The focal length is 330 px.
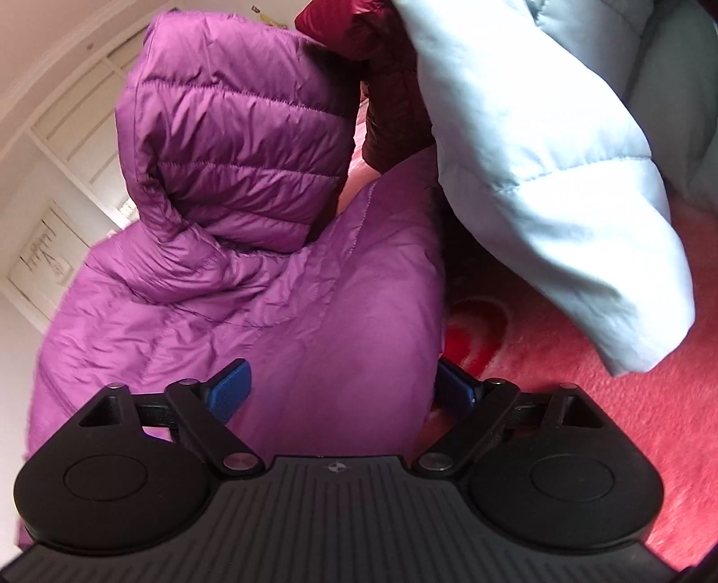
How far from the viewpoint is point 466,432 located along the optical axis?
69mm

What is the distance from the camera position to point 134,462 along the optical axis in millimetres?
50

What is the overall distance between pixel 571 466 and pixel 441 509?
0.096 ft

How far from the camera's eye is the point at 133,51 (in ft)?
5.476

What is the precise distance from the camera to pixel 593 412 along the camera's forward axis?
2.58 inches

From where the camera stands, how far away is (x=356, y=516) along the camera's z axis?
0.153 feet

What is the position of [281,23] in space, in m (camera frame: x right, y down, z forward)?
(-0.465, -1.787, 1.673)

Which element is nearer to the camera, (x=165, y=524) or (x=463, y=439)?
(x=165, y=524)

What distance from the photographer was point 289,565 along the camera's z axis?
0.117 ft

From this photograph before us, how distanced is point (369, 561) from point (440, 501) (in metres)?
0.018

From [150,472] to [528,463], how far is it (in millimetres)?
74

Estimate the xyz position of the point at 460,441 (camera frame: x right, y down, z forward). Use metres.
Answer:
(0.024, 0.033, 0.065)

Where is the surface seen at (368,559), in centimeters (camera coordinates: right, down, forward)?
(0.3, 4.0, 3.8)

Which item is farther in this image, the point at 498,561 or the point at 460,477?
the point at 460,477

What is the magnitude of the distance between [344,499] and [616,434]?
64 mm

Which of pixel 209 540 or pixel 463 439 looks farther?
pixel 463 439

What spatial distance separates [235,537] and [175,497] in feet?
0.044

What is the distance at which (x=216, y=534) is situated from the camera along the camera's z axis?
0.039 m

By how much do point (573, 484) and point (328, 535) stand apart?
0.046 metres

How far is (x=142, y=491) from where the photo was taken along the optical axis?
4.3cm

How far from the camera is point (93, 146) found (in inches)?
65.68
